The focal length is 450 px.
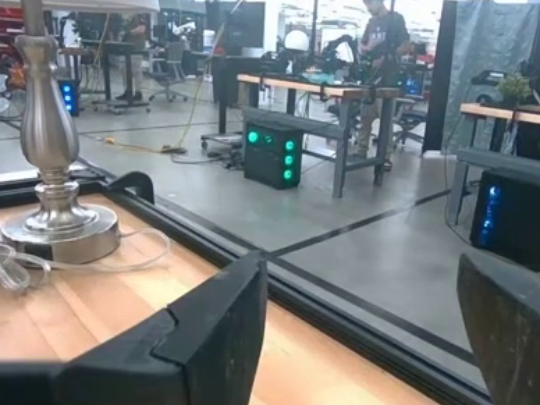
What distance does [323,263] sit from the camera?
2.534 m

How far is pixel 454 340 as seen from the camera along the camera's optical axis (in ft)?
6.010

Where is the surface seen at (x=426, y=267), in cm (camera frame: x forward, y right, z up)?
(248.6, 89.4, -37.3)

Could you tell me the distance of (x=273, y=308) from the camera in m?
0.454

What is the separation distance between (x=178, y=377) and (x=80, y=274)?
496 millimetres

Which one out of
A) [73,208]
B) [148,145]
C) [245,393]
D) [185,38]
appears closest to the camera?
[245,393]

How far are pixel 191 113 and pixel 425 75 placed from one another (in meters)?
2.711

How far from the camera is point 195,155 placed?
15.059ft

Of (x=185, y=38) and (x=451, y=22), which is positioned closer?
(x=451, y=22)

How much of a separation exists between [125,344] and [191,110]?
222.34 inches

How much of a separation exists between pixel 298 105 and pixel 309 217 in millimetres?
1827

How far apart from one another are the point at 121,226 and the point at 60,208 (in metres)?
0.103

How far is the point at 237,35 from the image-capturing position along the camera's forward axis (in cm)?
485.9

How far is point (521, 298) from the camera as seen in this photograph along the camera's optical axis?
0.235 feet

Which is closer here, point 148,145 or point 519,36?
point 519,36

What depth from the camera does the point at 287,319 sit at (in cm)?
43.5

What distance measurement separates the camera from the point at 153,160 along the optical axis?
444.1cm

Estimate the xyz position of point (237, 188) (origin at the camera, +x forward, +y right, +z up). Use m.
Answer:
(3.798, -0.262, 0.115)

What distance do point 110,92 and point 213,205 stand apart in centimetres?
285.1

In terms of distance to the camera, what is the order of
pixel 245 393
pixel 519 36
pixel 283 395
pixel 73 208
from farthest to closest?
pixel 519 36
pixel 73 208
pixel 283 395
pixel 245 393

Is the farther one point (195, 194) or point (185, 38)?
point (185, 38)

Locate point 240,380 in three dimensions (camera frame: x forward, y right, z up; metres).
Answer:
(0.088, -0.006, -0.035)

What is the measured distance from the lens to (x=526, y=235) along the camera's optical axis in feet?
8.343
